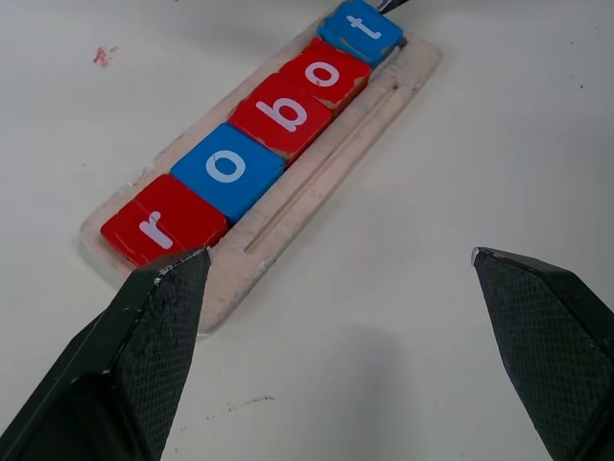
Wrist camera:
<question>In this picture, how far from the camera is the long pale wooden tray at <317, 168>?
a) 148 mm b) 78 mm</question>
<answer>a)</answer>
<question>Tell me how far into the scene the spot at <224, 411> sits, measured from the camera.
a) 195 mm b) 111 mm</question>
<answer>b)</answer>
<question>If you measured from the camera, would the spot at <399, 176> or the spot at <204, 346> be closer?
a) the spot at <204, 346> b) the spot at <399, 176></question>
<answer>a)</answer>
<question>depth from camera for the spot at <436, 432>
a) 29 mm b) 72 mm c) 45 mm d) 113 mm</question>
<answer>d)</answer>
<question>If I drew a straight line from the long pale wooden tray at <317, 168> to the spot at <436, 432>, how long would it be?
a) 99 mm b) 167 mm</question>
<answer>a)</answer>
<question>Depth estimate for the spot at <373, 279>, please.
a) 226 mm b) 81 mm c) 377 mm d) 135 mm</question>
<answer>d)</answer>
